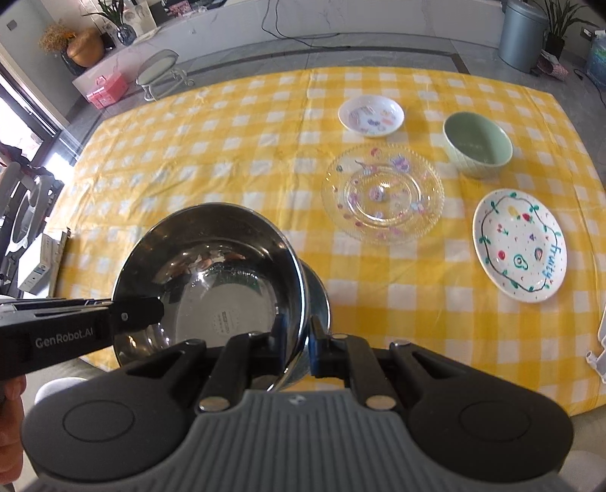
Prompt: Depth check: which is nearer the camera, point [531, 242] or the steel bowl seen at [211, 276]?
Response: It's the steel bowl seen at [211, 276].

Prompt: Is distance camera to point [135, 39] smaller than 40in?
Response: Nope

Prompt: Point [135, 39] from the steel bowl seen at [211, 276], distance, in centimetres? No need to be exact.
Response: Close to 223cm.

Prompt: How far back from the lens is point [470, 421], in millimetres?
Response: Estimated at 46mm.

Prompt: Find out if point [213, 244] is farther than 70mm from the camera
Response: Yep

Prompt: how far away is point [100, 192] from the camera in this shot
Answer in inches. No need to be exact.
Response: Roughly 19in from the viewpoint.

